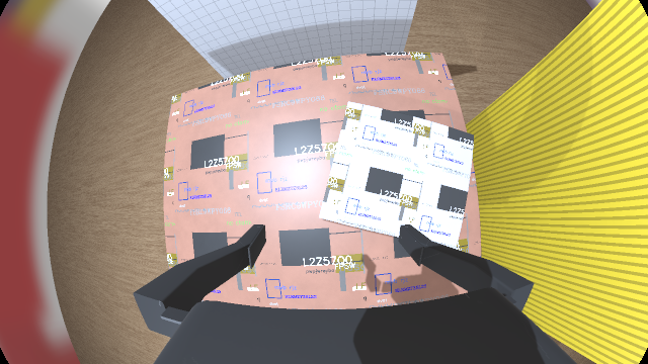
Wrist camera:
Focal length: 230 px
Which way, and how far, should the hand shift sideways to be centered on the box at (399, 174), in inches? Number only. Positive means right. 5
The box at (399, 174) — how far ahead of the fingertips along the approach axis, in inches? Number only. 10
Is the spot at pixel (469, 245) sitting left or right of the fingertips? right
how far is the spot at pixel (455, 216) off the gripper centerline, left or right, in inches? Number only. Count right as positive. 9
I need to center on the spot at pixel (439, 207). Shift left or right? right
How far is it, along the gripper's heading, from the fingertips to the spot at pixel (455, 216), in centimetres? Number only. 21
